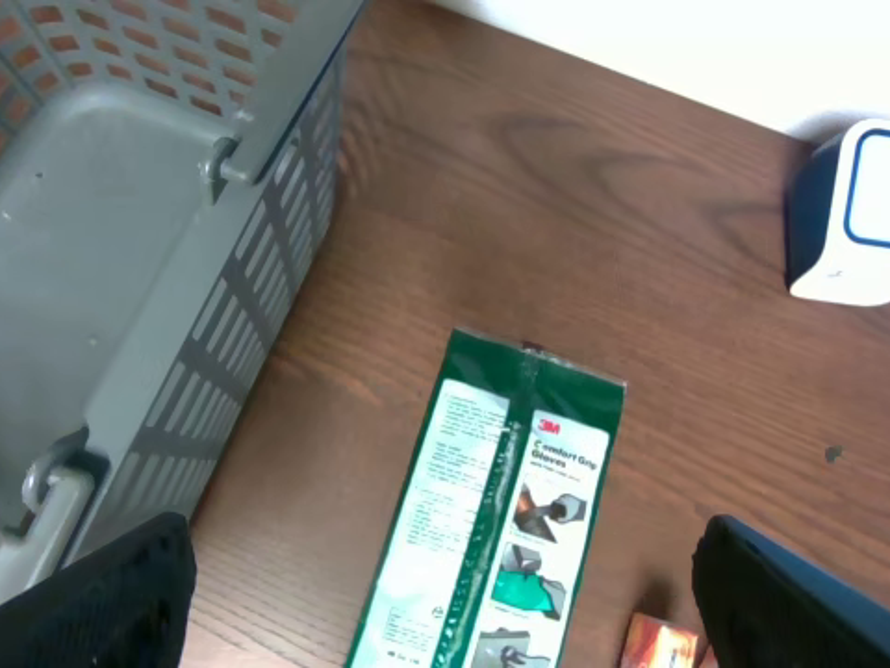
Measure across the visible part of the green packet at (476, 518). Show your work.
True span: about 13.6 cm
Opposite edges: (401, 495), (587, 554)
Span in the image = sqrt((587 - 401)^2 + (554 - 495)^2) = 195 px
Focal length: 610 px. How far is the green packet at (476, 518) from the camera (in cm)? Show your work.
Depth = focal length * true span / span in the image = 610 * 13.6 / 195 = 42.5 cm
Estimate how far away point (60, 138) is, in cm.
44.6
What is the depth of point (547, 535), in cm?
41.8
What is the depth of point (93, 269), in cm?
42.6
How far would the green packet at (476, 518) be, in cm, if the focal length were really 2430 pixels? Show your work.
Depth = focal length * true span / span in the image = 2430 * 13.6 / 195 = 169.5 cm
